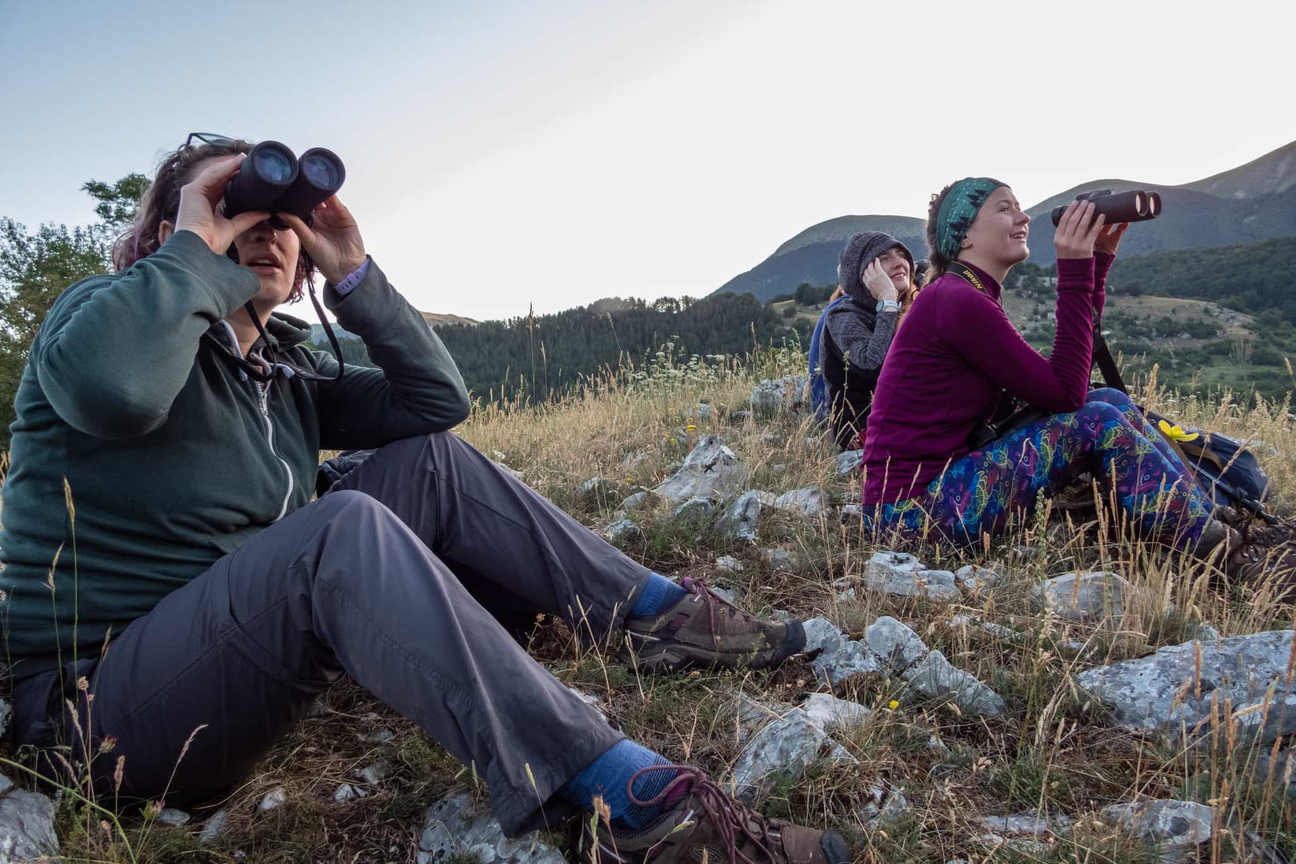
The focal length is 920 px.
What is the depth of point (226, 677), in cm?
102.7
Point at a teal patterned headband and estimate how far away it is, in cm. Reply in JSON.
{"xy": [960, 212], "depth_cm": 197.4}
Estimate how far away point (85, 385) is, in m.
0.988
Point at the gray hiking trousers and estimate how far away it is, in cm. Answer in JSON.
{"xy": [362, 625], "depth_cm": 100.9}
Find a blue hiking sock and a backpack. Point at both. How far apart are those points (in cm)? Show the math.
Blue hiking sock: pixel (616, 783), depth ≈ 100.1 cm
Backpack: pixel (1203, 451), depth ≈ 191.9 cm
Offset across the image ≈ 124.3 cm
Depth offset = 191.9 − 100.1 = 91.8 cm
Total distance = √(offset across the image² + depth offset²) = √(124.3² + 91.8²) = 154.5 cm
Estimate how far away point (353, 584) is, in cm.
101.5
